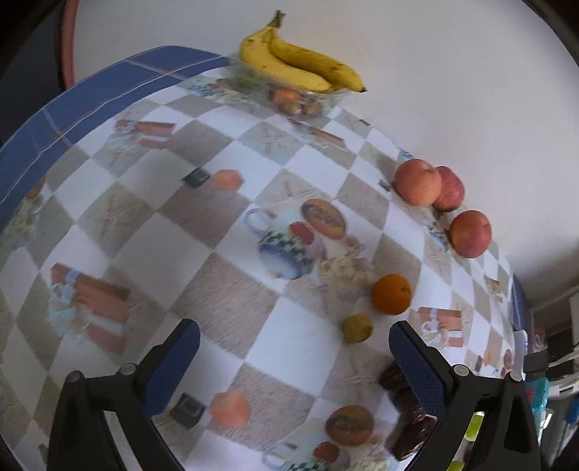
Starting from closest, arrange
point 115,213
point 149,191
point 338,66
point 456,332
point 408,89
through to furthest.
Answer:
1. point 115,213
2. point 149,191
3. point 456,332
4. point 338,66
5. point 408,89

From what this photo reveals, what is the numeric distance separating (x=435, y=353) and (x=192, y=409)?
0.15 metres

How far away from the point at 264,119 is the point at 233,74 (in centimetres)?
12.7

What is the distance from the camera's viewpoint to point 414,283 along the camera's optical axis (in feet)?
0.75

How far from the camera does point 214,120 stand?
0.840 ft

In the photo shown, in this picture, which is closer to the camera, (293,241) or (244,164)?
(293,241)

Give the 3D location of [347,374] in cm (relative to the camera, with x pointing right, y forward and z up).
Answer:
(4.9, 16.3, -11.7)

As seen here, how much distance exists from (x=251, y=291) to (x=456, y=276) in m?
0.29

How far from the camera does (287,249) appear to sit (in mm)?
202

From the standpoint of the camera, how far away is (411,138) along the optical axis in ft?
1.21

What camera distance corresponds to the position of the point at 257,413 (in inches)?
5.02

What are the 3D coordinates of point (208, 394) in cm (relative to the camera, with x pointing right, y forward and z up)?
(-5.8, 12.4, -11.0)

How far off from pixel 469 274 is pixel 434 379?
32.9 centimetres

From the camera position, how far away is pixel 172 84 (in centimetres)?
28.1

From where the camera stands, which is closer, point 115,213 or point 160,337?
point 160,337

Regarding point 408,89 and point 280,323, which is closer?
point 280,323

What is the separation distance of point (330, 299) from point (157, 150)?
0.24 m

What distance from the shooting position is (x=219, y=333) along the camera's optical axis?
0.15 m

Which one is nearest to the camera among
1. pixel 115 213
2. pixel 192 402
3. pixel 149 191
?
pixel 192 402

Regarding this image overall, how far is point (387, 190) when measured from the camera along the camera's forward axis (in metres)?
0.29

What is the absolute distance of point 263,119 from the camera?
285mm

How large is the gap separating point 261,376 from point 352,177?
243mm

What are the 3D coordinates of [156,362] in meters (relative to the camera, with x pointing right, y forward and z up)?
(-0.049, 0.064, -0.045)
